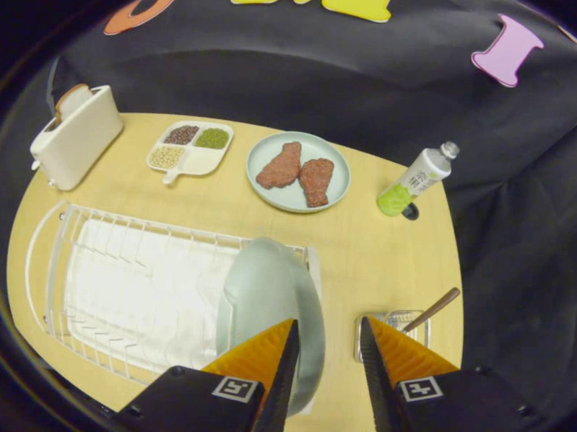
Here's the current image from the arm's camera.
What depth does the camera see the wooden table at (367, 254) at, in centimeters? Tell me briefly.
The wooden table at (367, 254) sits about 40.4 centimeters away.
What depth does the camera see point (245, 118) at, in centimeters? Tell me briefly.
Point (245, 118) sits about 58.9 centimeters away.
What depth does the camera see the blue plate at (336, 182) at, in centimeters? Tell me briefly.
The blue plate at (336, 182) sits about 45.6 centimeters away.
What depth does the camera see the brown-handled spoon at (433, 309) at, in centimeters? Tell me briefly.
The brown-handled spoon at (433, 309) sits about 23.3 centimeters away.
What depth does the camera see point (383, 264) at, in centimeters? Tell me briefly.
Point (383, 264) sits about 39.8 centimeters away.
What depth does the camera see point (167, 287) at, in centimeters? Tell me briefly.
Point (167, 287) sits about 30.2 centimeters away.
am i right that point (216, 139) is further from camera than point (175, 338)
Reply YES or NO.
YES
